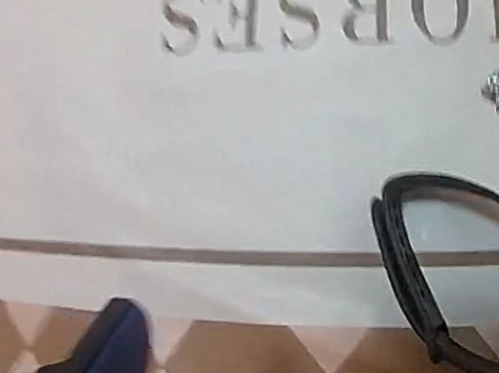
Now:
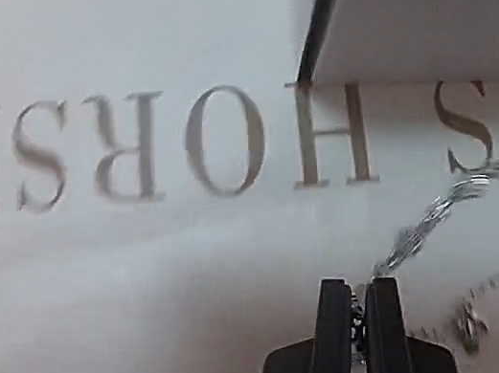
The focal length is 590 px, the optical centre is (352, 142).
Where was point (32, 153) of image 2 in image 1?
[293, 9]
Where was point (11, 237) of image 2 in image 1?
[276, 67]
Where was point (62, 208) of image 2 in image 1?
[317, 48]
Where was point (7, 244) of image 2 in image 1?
[269, 71]
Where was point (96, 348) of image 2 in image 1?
[332, 147]
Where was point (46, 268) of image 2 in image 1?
[300, 88]
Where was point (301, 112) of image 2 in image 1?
out of view
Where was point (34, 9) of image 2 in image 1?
out of view
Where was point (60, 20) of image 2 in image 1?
out of view
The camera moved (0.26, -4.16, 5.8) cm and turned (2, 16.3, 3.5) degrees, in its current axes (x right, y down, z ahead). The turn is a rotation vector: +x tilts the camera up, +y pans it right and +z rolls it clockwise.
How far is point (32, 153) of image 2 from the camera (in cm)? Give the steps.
Match in image 1: (293, 9)
Lens distortion: too large to triangulate
Depth by eye ≈ 14.0 cm
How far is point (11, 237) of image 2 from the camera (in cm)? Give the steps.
Match in image 1: (276, 67)
Lens distortion: too large to triangulate
Depth by eye ≈ 13.5 cm
